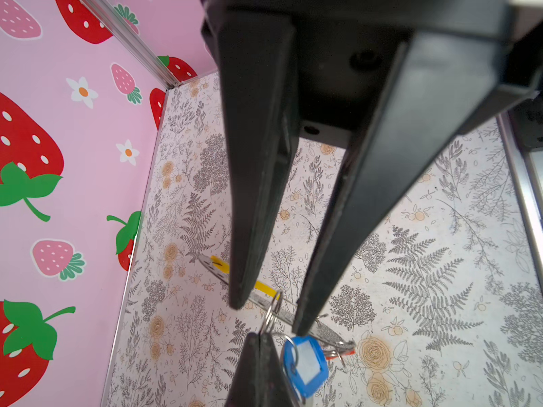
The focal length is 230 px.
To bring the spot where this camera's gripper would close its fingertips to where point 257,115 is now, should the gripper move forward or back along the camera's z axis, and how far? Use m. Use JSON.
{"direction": "back", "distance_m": 0.030}

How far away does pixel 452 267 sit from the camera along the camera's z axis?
1.034ft

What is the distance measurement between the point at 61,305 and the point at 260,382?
0.573 metres

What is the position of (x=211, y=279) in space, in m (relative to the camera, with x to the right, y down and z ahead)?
(-0.122, 0.143, 0.444)

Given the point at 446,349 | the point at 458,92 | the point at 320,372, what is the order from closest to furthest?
the point at 458,92 → the point at 320,372 → the point at 446,349

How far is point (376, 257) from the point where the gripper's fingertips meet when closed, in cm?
30.8

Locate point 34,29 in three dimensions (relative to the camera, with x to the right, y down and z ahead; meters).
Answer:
(-0.469, -0.322, 0.439)

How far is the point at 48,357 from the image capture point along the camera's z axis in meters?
0.398

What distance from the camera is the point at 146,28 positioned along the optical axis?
608 millimetres

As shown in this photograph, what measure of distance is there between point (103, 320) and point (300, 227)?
49.2 centimetres

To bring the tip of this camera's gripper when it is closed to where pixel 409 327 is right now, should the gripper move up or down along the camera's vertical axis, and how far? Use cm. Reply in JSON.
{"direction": "down", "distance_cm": 10.2}

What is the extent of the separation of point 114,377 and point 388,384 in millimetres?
533

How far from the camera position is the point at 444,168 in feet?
1.172

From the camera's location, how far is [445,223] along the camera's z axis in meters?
0.335

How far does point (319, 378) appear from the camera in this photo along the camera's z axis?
10.8 cm

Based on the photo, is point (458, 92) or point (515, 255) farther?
point (515, 255)

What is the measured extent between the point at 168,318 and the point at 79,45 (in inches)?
24.01

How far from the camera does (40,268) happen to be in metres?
0.405

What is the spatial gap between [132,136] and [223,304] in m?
0.492

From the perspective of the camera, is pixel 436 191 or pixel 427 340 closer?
pixel 427 340

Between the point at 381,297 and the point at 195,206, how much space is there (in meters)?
0.402

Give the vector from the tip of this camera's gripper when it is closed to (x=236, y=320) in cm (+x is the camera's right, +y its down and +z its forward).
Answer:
(-6.0, 14.2, 30.8)

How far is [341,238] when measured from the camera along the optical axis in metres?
0.064

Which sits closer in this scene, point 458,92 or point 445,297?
point 458,92

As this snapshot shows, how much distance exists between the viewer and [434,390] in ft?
0.926

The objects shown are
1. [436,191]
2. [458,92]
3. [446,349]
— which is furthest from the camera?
[436,191]

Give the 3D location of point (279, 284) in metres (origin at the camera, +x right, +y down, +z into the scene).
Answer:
(0.011, 0.133, 0.391)
